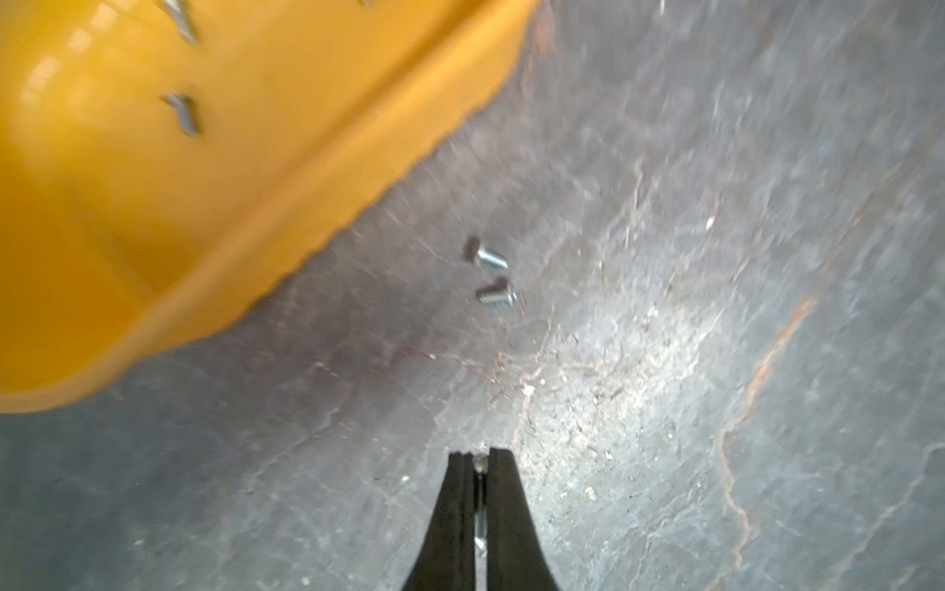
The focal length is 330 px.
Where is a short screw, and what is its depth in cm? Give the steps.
Position in the image: (480, 255)
Opposite edges: (466, 244), (499, 268)
Apparent size = sqrt((499 - 466)^2 + (268 - 244)^2) = 41 px
Actual size: about 1.8 cm
Distance from the camera = focal length * actual size / apparent size = 330 * 1.8 / 41 = 14.5 cm
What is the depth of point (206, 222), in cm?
15.3
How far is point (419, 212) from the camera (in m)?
0.154
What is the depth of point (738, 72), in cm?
14.8
